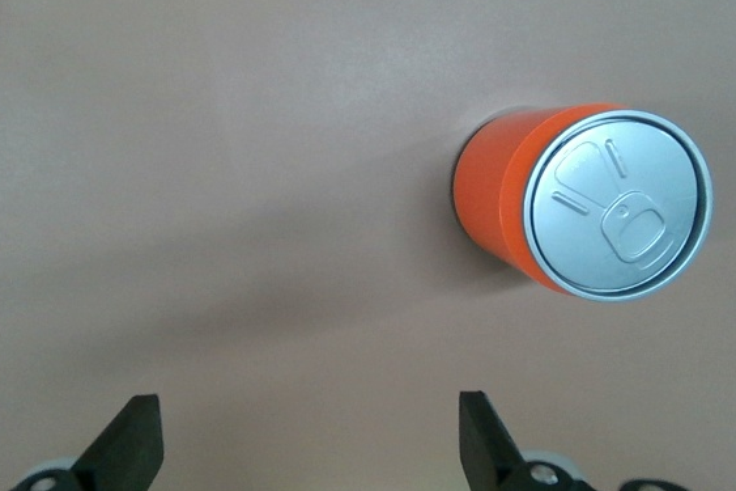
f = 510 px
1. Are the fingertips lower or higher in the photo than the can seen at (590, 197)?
Lower.
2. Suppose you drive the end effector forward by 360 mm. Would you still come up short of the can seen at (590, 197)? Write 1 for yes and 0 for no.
0
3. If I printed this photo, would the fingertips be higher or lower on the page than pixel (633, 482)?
Higher.
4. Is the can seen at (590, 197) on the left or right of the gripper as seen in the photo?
Right.
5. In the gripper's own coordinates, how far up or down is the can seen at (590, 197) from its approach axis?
44 mm up.
